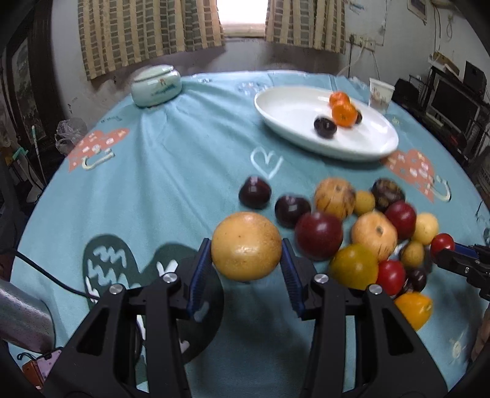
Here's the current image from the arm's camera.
(1) Is the large yellow-orange fruit at (246, 246) the wrong answer to 'which is more to the left in this image, the large yellow-orange fruit at (246, 246) or the pale green lidded jar?'
Answer in JSON.
Solution: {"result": "yes"}
(2) The arm must reach the large yellow-orange fruit at (246, 246), starting from the pale green lidded jar; which direction across the image is that, right or left? Answer in JSON.
Solution: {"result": "right"}
(3) With y measured upward from the image's bottom edge, is the y of the large yellow-orange fruit at (246, 246) greater than the y of the pale green lidded jar? Answer in JSON.
Solution: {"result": "no"}
(4) If the two objects were actually the same size, which would look bigger in the image, the large yellow-orange fruit at (246, 246) or the pale green lidded jar? Answer in JSON.
Solution: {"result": "the large yellow-orange fruit"}
